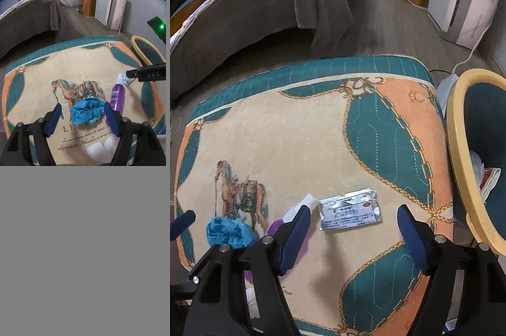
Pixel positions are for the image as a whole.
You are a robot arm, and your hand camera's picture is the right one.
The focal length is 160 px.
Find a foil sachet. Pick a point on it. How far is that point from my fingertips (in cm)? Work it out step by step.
Where the fingertips would meet: pixel (355, 213), depth ≈ 12.9 cm
Foil sachet: pixel (349, 213), depth ≈ 13.7 cm
Ahead = object depth − fingertip depth = 13.7 − 12.9 = 0.8 cm
Right of the fingertips ≈ -0.5 cm
Down from the fingertips ≈ 0.2 cm
Straight-line distance = √(ahead² + right² + down²) = √(0.8² + (-0.5)² + 0.2²) = 1.0 cm
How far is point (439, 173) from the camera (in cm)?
14.0
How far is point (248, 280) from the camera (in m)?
0.13
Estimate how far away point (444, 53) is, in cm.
48.2
